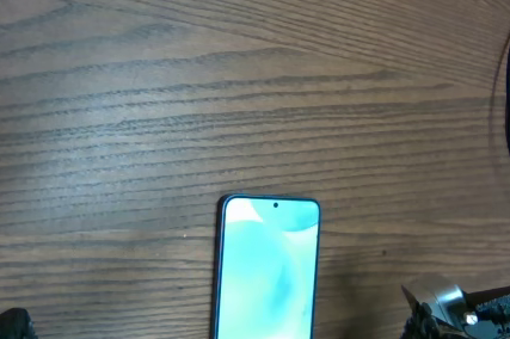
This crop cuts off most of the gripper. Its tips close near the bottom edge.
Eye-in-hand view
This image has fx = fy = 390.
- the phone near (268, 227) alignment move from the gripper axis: 1 inch to the right, then 2 inches down
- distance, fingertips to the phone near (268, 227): 6 inches
